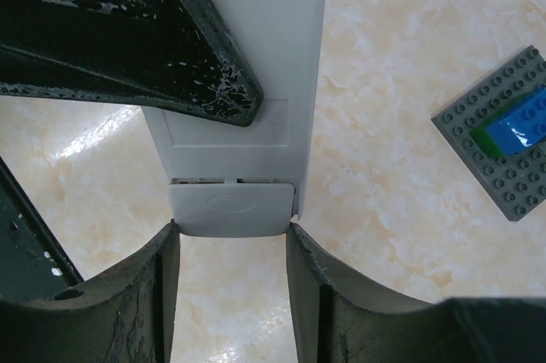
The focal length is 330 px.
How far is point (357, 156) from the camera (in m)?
0.322
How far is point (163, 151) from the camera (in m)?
0.111
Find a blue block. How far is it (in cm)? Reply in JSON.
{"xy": [529, 121], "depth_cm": 28.0}
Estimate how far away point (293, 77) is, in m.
0.090
